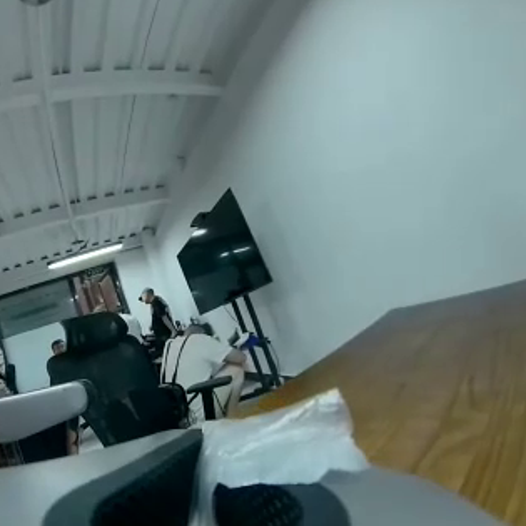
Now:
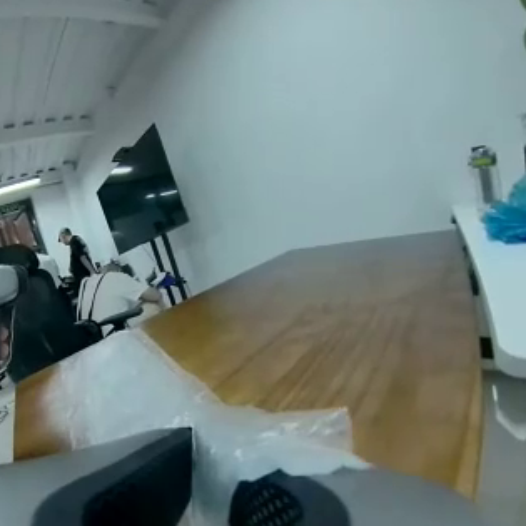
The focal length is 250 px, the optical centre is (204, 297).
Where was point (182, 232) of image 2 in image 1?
[264, 292]
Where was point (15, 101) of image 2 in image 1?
[96, 174]
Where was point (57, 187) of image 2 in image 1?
[138, 251]
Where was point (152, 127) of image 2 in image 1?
[228, 192]
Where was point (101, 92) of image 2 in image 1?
[173, 162]
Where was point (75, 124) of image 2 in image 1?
[152, 193]
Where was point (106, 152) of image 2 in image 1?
[182, 218]
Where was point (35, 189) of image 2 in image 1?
[118, 253]
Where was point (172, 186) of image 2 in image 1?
[249, 244]
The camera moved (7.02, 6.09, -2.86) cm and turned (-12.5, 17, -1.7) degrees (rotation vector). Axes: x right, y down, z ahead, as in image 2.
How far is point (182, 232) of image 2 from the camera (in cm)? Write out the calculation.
In image 1: (264, 292)
Lens distortion: small
With the camera's turn undone = (264, 292) rotated by (12.5, -17, 1.7) degrees = (190, 237)
Disparity in x = 190 - 182 = 8 px, too small to triangulate
Depth: about 215.8 cm
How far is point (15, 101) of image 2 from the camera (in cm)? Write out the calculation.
In image 1: (96, 174)
Lens distortion: too large to triangulate
Depth: about 173.1 cm
